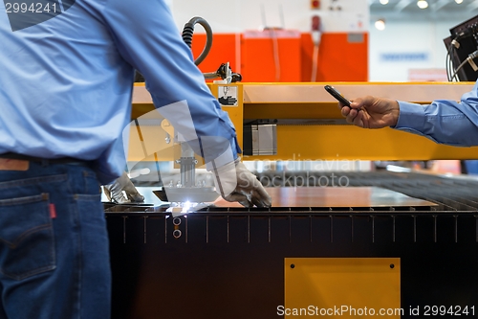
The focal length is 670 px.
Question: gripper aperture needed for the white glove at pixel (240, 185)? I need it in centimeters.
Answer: 10.0 centimeters.

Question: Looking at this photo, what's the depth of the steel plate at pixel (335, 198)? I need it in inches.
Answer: 87.2 inches.

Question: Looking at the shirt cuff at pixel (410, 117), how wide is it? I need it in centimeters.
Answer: 9.0 centimeters.

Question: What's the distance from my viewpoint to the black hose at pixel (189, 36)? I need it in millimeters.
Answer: 2116 millimeters.

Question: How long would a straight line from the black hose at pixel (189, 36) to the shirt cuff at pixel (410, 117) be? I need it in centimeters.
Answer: 73.3 centimeters.

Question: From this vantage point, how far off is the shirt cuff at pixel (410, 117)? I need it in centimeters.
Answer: 208.0 centimeters.

